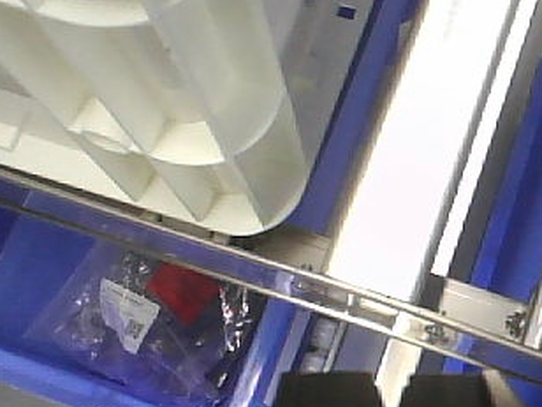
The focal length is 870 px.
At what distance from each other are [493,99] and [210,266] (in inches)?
5.93

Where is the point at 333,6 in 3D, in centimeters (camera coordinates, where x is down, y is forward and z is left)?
(-8.4, 37.0, -2.6)

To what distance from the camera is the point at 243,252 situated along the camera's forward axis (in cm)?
35.8

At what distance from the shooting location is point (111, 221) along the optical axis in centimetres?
38.5

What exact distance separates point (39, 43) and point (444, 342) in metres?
0.201

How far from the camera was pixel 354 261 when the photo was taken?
0.357 metres

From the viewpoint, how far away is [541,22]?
40.6 cm

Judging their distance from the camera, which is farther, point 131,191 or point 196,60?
point 131,191

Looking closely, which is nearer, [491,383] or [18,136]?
[491,383]

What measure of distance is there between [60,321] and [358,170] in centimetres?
56.1

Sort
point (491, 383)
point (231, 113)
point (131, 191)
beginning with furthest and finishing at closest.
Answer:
point (131, 191) > point (231, 113) > point (491, 383)

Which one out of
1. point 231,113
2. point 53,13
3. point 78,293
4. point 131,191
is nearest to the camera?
point 53,13

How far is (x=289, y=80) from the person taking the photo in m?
0.354

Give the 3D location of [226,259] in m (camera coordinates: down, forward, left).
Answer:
(0.024, 0.382, 0.019)

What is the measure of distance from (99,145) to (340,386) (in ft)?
0.711

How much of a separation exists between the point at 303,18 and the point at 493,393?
273 millimetres

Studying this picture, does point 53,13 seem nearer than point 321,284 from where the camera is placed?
Yes

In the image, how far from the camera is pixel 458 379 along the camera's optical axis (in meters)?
0.110

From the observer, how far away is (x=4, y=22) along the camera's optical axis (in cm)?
24.7

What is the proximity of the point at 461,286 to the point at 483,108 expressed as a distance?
0.077m

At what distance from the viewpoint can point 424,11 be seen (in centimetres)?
36.5

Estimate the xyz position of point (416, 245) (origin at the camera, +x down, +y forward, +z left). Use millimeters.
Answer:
(18, 356, -60)

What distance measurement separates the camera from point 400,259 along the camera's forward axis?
356 mm
